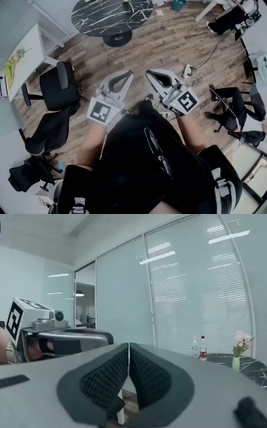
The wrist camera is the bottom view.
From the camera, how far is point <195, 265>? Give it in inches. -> 44.1
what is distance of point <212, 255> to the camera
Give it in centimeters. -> 99.2
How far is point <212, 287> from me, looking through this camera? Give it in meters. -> 1.066
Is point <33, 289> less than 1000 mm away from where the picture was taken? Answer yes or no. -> no
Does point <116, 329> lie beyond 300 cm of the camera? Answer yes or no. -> no
